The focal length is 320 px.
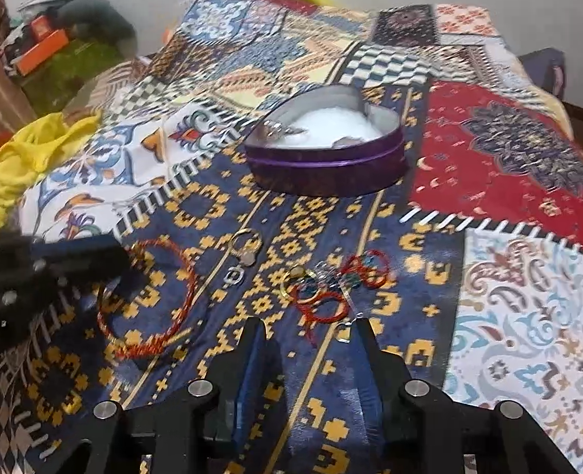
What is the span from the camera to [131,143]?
23.8cm

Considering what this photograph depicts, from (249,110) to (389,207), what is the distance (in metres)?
0.178

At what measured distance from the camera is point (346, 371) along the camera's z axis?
0.393ft

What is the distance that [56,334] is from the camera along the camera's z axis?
131 mm

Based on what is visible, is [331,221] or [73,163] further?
[73,163]

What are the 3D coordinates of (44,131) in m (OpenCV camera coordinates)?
(-0.553, -0.241, 0.524)

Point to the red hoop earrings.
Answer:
[339, 285]

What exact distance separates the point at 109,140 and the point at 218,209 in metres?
0.134

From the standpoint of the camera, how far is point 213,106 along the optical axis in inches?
10.81

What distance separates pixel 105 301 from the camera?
5.93 inches

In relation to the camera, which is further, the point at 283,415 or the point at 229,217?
the point at 229,217

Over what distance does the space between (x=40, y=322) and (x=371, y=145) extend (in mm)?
207

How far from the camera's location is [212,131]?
26.6 centimetres

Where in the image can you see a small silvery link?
(235, 276)

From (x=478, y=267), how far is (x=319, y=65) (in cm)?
27.0

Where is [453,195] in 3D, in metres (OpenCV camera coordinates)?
(0.094, -0.025, 0.168)

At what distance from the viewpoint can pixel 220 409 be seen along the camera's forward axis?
7.1 centimetres

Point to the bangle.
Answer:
(149,300)

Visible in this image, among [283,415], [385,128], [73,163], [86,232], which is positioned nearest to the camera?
[283,415]

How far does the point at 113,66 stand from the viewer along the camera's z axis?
4.592 feet
